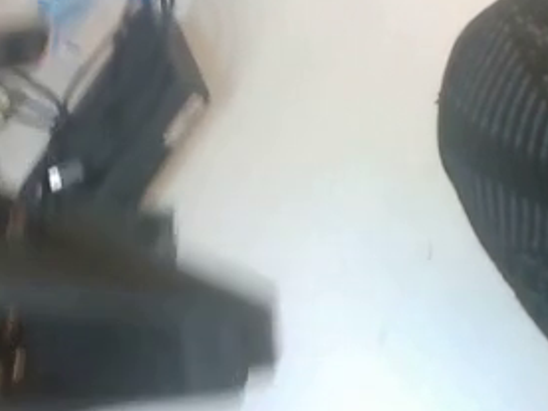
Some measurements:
point (284, 326) camera depth (cm) = 74.6
farther target (point (2, 257), point (304, 346)) = point (304, 346)
point (441, 296) or point (265, 18) nearer camera = point (441, 296)
depth to point (50, 396) (cm) = 31.6
measured depth of point (350, 147) (cm) = 74.3
